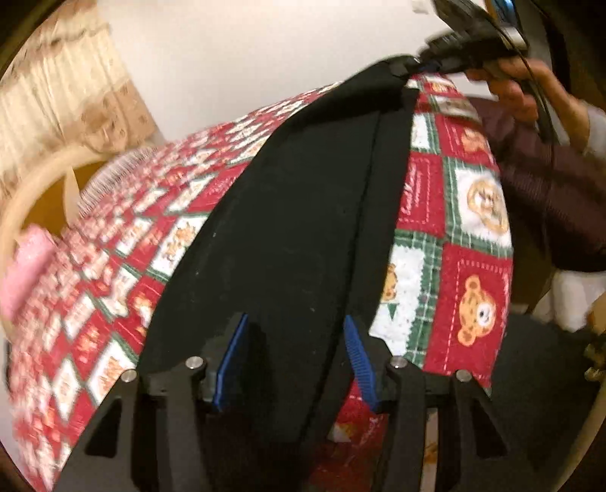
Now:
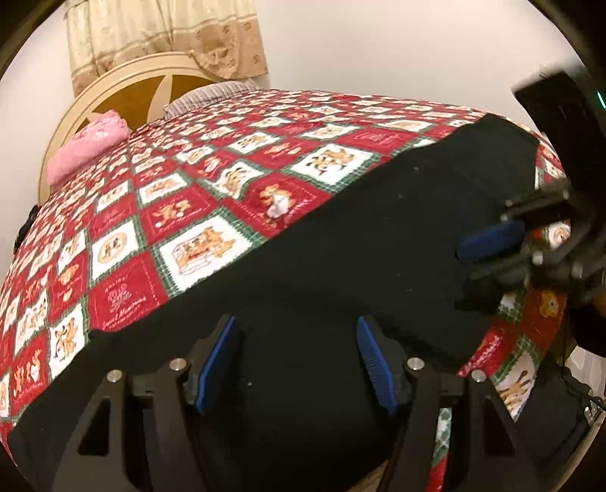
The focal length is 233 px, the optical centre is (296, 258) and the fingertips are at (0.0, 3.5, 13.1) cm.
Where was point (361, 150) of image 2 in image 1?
[204, 214]
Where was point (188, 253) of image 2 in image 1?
[105, 385]
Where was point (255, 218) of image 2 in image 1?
[133, 337]
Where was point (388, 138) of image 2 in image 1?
[232, 181]
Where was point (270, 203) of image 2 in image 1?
[140, 315]
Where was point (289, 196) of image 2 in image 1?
[150, 306]
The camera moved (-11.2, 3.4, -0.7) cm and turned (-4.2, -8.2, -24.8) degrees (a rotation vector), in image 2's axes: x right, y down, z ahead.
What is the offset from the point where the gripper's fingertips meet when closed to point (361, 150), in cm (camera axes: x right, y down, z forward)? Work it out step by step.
Match in image 1: (204, 214)
Lens distortion: too large to triangulate
Depth ≈ 25.2 cm
Right of the camera ≈ 8.0 cm
Down from the camera ≈ -13.1 cm
Offset = (right, down, depth) - fingertips = (8.0, -13.1, 25.2) - (0.0, 3.5, 13.1) = (8.0, -16.6, 12.1) cm
If I closed now, would that point be between the fingertips? no
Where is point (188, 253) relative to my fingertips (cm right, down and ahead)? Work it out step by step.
Match in image 1: (105, 385)
Lens distortion: too large to triangulate
Depth ≈ 19.4 cm
Right of the camera ≈ -9.7 cm
Down from the camera ≈ -0.5 cm
Offset = (right, down, depth) - fingertips = (-9.7, -0.5, 19.4) - (0.0, 3.5, 13.1) = (-9.7, -4.0, 6.3) cm
If I closed now, would that point be between the fingertips? no
